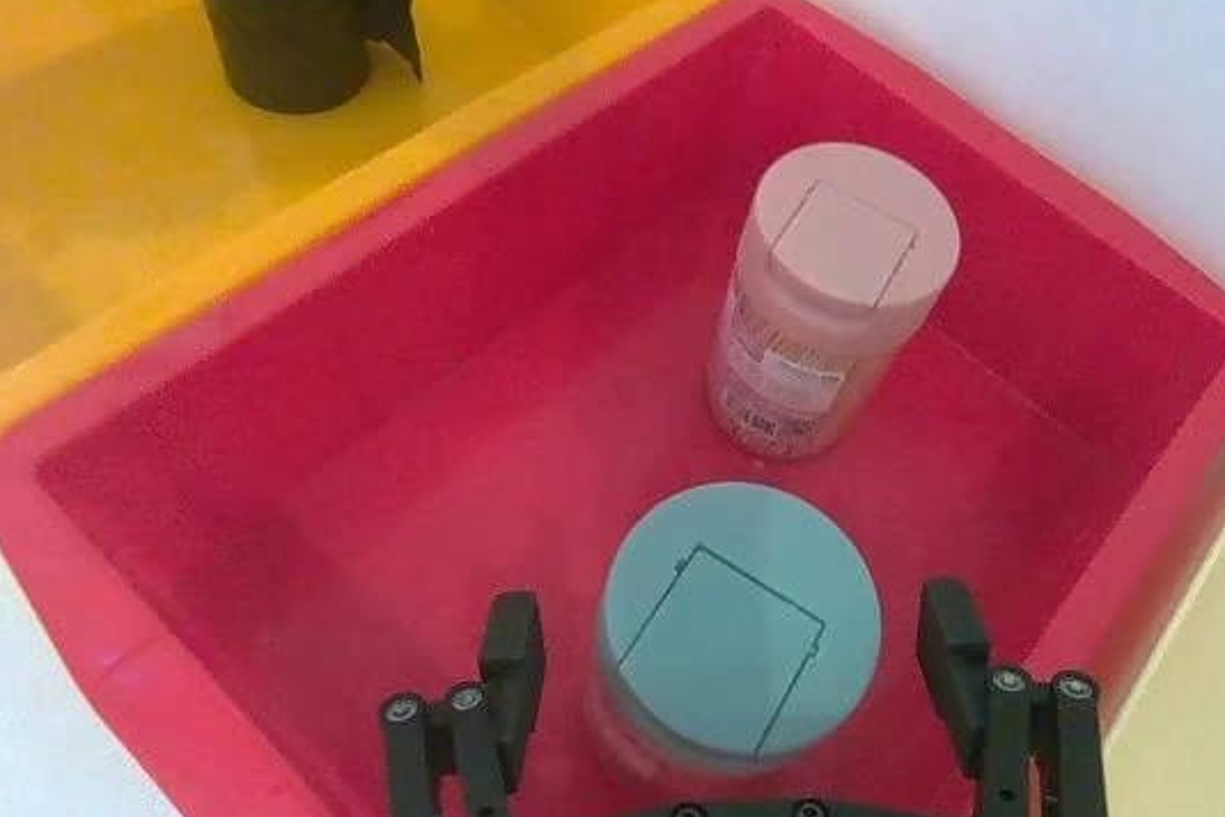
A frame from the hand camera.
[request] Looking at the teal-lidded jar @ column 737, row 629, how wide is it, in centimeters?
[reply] 5.0 centimeters
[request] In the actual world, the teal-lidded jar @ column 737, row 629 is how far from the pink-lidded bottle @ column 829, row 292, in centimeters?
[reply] 8.1 centimeters
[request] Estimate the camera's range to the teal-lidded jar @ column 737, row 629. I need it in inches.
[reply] 6.1 inches
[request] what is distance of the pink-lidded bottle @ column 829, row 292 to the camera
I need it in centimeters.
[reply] 19.9 centimeters
